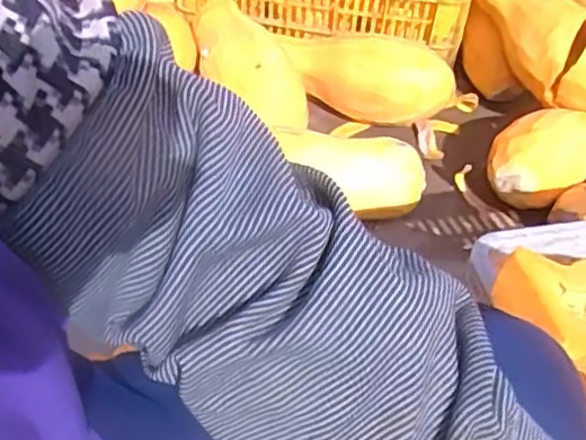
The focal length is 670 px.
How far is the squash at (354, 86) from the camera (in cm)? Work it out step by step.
Edges: (302, 80), (455, 80)
Actual span ≈ 24.7 cm
Span in the image = 455 - 302 = 153 px
Distance = focal length × actual span / span in the image = 670 × 24.7 / 153 = 108.2 cm
